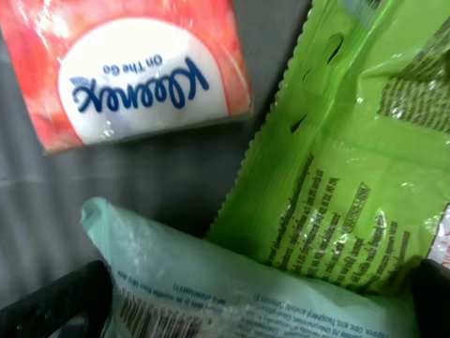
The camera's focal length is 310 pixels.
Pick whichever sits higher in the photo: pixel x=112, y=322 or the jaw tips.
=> In the photo, the jaw tips appear higher than pixel x=112, y=322.
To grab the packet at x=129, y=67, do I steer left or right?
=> Hmm, left.
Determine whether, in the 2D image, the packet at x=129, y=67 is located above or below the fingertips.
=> In the 2D image, the packet at x=129, y=67 is above the fingertips.
